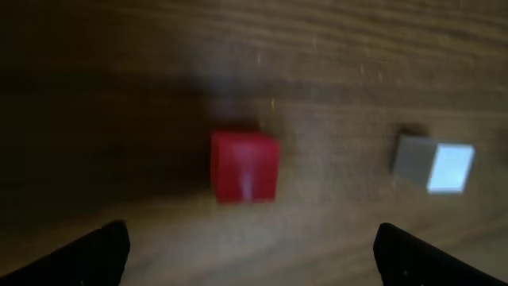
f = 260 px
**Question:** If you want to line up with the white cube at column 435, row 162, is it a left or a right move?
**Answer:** right

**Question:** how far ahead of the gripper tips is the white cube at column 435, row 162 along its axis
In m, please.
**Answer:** about 0.052 metres

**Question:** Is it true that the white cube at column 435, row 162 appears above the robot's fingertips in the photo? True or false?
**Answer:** true

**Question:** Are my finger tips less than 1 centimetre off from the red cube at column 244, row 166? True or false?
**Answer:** false

